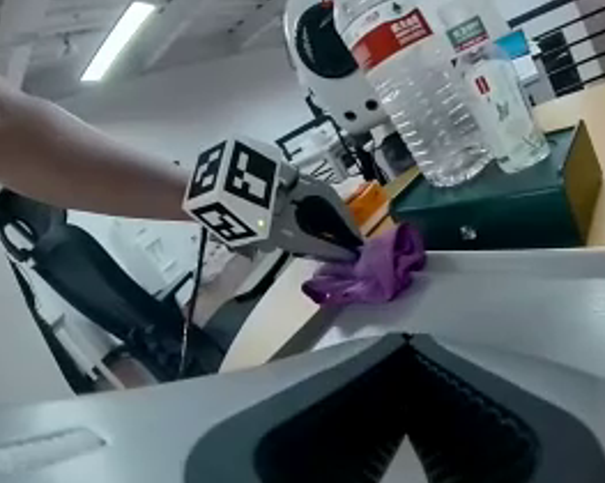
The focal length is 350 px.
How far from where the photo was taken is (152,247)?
380.3 centimetres

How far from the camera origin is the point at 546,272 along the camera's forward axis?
0.825 feet

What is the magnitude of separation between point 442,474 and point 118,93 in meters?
4.835

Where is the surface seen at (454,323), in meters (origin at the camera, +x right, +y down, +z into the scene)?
(0.132, 0.078, 0.294)

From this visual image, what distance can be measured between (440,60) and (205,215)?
0.300m

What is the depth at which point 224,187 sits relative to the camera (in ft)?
1.008

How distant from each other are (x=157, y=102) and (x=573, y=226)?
480.5cm

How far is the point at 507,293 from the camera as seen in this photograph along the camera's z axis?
0.273m

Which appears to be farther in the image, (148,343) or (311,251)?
(148,343)

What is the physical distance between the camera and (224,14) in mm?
4154

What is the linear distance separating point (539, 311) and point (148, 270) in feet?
12.889

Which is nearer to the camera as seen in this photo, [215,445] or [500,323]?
[215,445]

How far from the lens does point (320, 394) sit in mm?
83

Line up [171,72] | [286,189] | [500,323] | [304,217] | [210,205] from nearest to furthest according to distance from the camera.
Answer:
[500,323]
[210,205]
[286,189]
[304,217]
[171,72]

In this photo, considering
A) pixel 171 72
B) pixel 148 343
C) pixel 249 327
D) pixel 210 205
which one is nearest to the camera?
pixel 210 205

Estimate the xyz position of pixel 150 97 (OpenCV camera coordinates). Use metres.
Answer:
(-1.974, -1.690, 4.184)

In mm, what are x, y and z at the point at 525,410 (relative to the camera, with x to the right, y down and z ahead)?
(44, 39, 63)

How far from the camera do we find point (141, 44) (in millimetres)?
3907

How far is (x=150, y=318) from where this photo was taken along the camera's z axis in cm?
86.4

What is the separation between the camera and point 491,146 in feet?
1.084

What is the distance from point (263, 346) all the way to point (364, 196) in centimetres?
30.1

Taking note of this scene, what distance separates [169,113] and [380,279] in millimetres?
4588

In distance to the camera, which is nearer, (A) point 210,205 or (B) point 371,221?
(A) point 210,205
